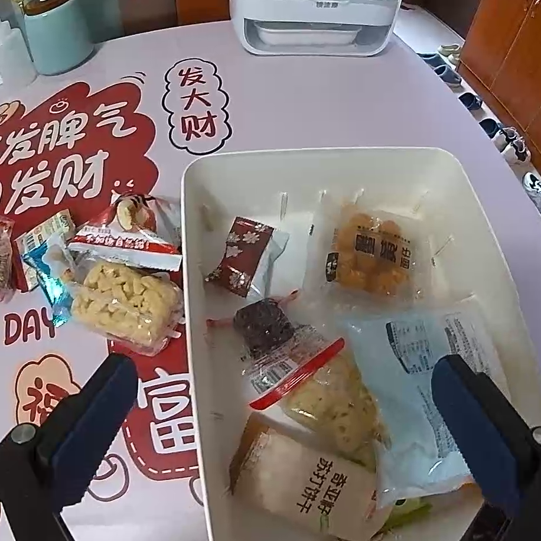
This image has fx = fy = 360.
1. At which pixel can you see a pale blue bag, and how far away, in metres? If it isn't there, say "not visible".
(419, 388), 0.22 m
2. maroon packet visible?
yes
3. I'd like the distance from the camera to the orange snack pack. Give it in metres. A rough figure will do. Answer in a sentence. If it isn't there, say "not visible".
The camera is 0.29 m from the orange snack pack.
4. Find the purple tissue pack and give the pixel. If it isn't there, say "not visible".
not visible
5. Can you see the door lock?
no
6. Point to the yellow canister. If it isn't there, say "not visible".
not visible
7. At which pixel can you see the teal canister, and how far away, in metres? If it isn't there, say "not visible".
(56, 33), 0.40 m
